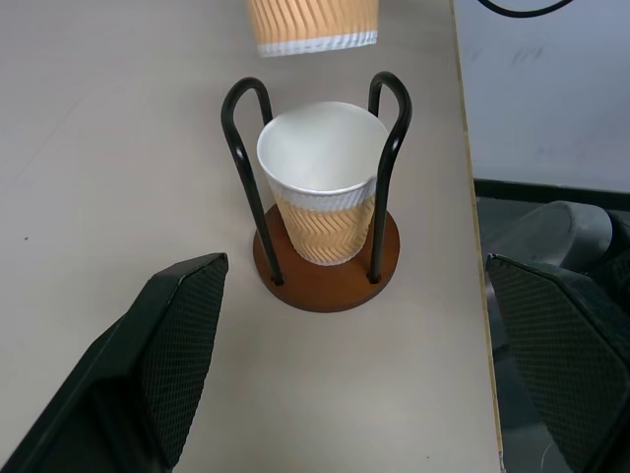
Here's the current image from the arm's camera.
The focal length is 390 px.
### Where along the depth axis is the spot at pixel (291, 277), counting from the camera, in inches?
Somewhere near 10.4 in.

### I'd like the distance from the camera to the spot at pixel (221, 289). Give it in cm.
About 10.1 cm from the camera.

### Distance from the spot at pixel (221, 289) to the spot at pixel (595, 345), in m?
Around 0.080 m, point to point.

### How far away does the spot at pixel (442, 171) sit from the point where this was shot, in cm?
I'd say 31.9 cm.

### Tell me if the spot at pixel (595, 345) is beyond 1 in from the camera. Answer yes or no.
Yes

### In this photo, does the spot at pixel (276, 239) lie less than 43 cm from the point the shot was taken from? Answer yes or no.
Yes

